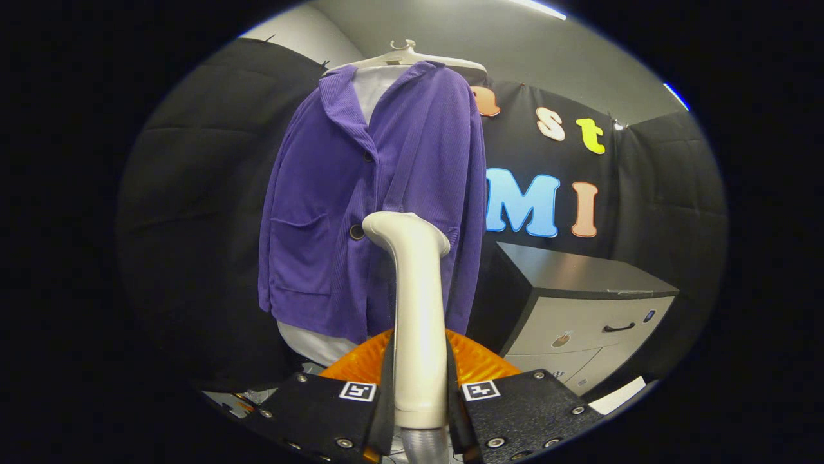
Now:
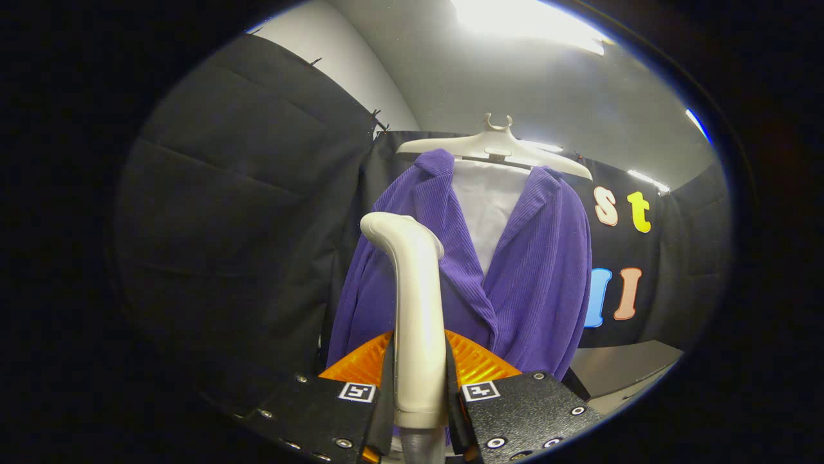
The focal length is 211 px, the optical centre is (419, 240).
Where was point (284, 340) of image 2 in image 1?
[251, 270]
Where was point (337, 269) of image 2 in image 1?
hidden
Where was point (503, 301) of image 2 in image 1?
[380, 142]
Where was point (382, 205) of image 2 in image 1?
[301, 107]
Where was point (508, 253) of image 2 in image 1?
[386, 110]
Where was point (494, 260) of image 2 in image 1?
[373, 116]
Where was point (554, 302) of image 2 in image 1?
[435, 143]
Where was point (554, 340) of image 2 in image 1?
[443, 179]
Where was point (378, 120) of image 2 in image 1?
[327, 68]
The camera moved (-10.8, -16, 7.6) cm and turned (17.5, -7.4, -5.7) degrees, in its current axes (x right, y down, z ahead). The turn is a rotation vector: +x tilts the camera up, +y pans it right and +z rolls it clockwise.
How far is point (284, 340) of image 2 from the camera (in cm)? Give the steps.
Match in image 1: (251, 270)
Lens distortion: too large to triangulate
Estimated depth ≈ 59.7 cm
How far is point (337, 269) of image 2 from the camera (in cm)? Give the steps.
Match in image 1: hidden, so can't triangulate
Estimated depth ≈ 83.2 cm
